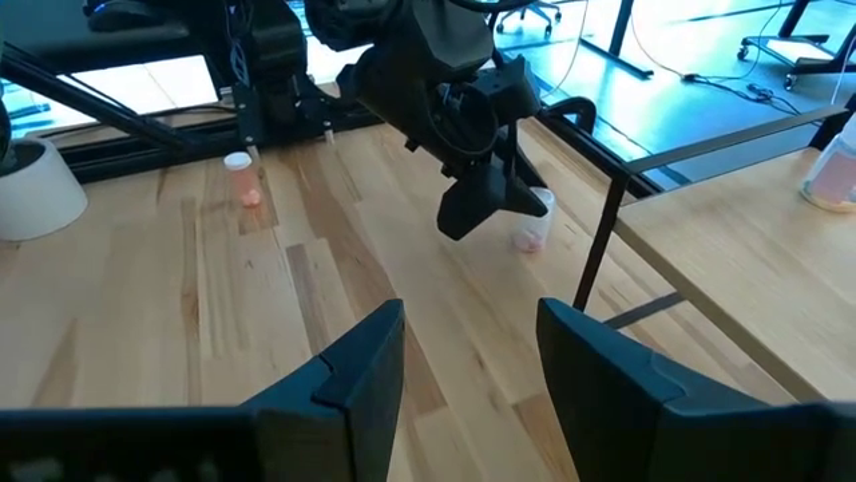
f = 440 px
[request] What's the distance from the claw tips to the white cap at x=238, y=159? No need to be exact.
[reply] 45 centimetres.
